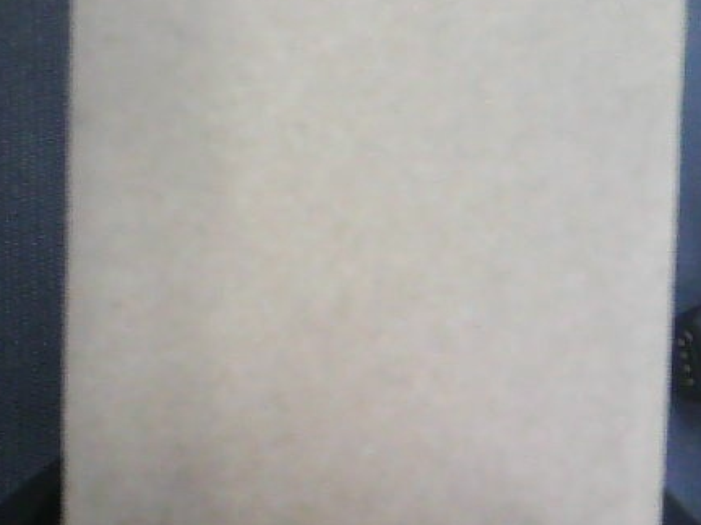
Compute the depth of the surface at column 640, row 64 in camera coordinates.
~3 inches
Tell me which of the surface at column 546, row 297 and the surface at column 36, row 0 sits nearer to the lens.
the surface at column 546, row 297
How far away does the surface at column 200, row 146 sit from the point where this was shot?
~3 inches
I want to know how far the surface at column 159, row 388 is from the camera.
~3 inches
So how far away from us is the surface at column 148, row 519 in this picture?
~3 inches
